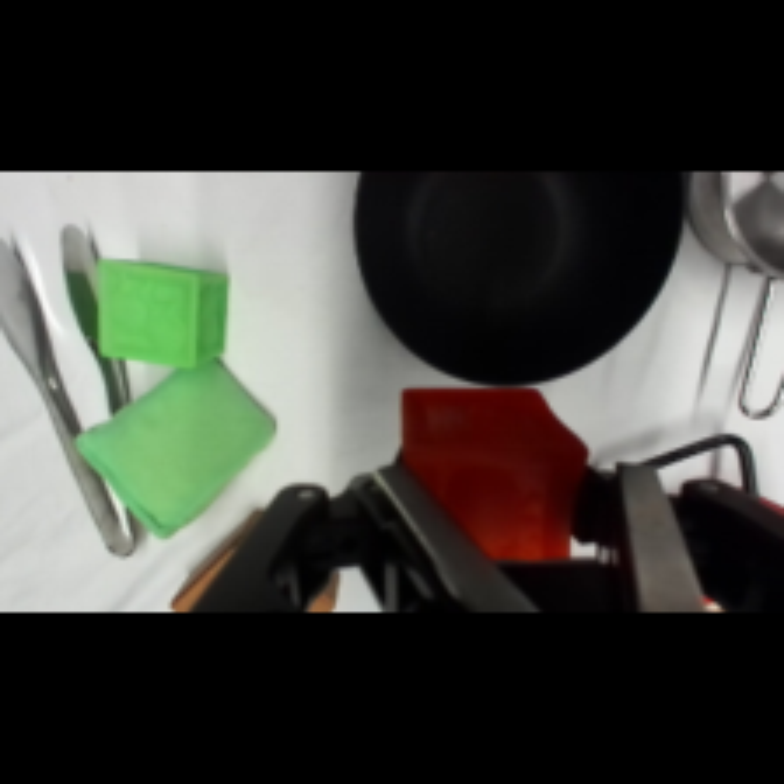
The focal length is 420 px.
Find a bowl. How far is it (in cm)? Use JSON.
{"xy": [519, 271], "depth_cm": 29.2}
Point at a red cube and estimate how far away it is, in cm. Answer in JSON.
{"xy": [491, 474], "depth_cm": 12.3}
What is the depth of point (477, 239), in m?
0.29
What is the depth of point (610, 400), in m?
0.32
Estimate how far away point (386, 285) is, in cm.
25.5
